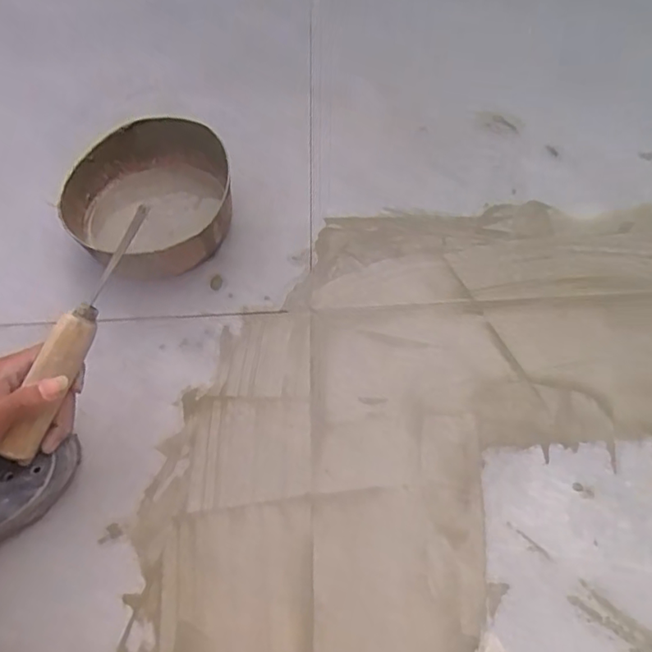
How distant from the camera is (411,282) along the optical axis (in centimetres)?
59.8

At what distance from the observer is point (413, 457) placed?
504mm

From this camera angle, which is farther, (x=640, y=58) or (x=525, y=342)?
(x=640, y=58)

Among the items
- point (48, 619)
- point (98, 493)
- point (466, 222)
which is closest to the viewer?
point (48, 619)

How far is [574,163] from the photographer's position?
2.333 feet

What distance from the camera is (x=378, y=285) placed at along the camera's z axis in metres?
0.598

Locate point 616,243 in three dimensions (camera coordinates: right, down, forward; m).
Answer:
(0.309, -0.088, 0.617)

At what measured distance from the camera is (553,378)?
1.769ft

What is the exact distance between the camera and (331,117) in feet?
2.280

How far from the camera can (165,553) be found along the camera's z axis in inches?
18.82

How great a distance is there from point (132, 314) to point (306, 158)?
0.270 metres

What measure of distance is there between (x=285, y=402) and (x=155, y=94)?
50.1 centimetres

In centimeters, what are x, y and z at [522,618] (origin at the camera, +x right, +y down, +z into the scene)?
(14.6, 21.7, 43.4)

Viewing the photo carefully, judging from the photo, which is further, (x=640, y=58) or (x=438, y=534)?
(x=640, y=58)

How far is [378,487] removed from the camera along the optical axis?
0.491m

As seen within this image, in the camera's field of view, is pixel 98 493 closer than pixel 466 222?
Yes

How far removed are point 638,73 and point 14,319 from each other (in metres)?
0.865

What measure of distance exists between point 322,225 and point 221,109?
251 mm

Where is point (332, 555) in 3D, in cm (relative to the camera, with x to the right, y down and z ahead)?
(0.5, 18.3, 46.7)

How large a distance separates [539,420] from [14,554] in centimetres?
45.5

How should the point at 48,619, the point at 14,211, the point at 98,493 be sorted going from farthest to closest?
1. the point at 14,211
2. the point at 98,493
3. the point at 48,619

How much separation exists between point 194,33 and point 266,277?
1.417 ft

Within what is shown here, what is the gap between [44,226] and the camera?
0.678 metres
